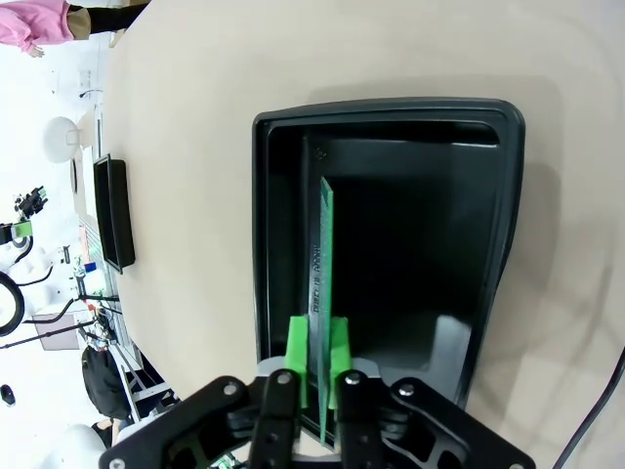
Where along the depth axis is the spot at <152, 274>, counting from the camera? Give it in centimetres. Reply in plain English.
Roughly 45.6 cm.
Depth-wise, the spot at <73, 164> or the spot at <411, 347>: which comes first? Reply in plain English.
It looks like the spot at <411, 347> is nearer.
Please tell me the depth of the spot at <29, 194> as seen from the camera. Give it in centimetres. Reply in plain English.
Its depth is about 134.1 cm.
